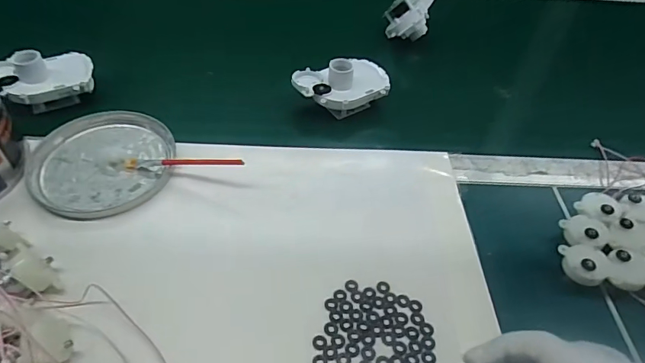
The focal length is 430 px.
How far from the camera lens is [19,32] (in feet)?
4.08

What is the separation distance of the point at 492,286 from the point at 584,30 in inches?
25.60

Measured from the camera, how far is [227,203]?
1.300 feet

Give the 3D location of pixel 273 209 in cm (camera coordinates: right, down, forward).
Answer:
(-4.5, 2.5, 39.5)

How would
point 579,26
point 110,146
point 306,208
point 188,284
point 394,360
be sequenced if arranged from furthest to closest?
point 579,26 > point 110,146 > point 306,208 > point 188,284 > point 394,360

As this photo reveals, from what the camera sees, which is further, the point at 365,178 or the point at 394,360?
the point at 365,178

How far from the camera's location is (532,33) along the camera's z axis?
2.646 ft

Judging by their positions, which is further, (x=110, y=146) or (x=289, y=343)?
(x=110, y=146)

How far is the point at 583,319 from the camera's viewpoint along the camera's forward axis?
338 millimetres

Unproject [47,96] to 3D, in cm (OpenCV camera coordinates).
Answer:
(-28.6, -8.9, 45.1)

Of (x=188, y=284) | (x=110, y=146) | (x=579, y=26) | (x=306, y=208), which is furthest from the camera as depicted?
(x=579, y=26)

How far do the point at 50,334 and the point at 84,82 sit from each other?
28.0cm

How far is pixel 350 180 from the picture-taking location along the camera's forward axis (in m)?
0.42

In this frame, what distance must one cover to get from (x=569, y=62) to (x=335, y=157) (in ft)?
2.10

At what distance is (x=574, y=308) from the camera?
0.34 metres

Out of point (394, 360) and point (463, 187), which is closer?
point (394, 360)

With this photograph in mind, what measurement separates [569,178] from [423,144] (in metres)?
0.61

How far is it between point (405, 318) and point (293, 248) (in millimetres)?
108

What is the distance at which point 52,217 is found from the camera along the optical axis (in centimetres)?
37.4

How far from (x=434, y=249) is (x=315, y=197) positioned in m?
0.12

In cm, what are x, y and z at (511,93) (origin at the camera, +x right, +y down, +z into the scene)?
(39.8, -18.6, 91.4)

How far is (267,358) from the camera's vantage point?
308mm

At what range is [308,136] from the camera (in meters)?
0.52
